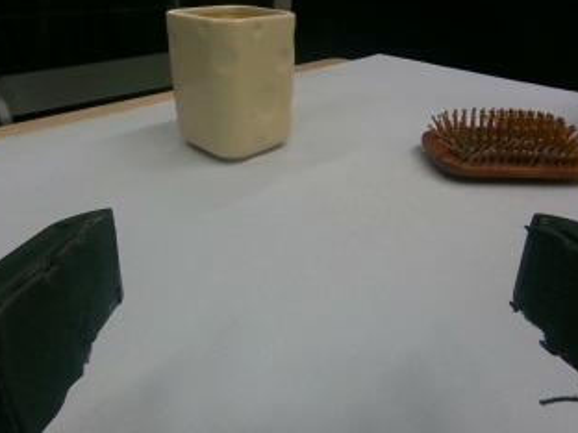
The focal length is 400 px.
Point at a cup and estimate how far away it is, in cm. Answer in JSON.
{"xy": [232, 76], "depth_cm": 29.5}
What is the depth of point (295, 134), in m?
0.39
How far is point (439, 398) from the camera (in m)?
0.16
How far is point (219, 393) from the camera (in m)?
0.16
